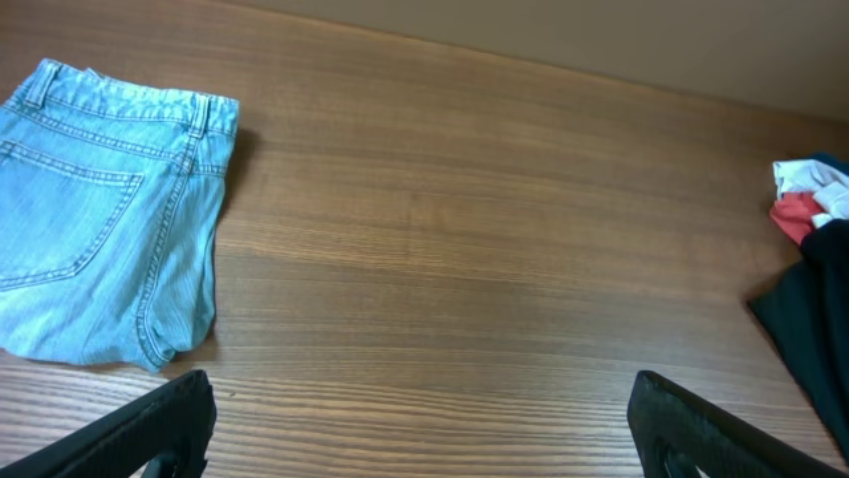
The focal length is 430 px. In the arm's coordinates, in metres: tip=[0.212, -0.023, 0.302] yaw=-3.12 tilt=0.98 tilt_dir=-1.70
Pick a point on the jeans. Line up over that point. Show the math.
Jeans: pixel (116, 146)
Spot straight below the gripper: (346, 454)
Gap right in the image ≈ -0.245 m
Gap up in the image ≈ 0.258 m
Image right, in the arm's axes = (cos(yaw), sin(yaw)) = (cos(-3.12), sin(-3.12)) = (-1.000, -0.022)
Image up, in the arm's axes = (-sin(yaw), cos(yaw)) = (0.022, -1.000)
Move = gap right · image right + gap up · image up = -0.245 · (-1.000, -0.022) + 0.258 · (0.022, -1.000) = (0.251, -0.253) m
New position = tip + move = (0.212, -0.023) + (0.251, -0.253) = (0.463, -0.276) m
Distance to move = √(0.251² + (-0.253)²) = 0.356 m
Lined up before moving (within 0.02 m)? 0.356 ≥ 0.02, so no
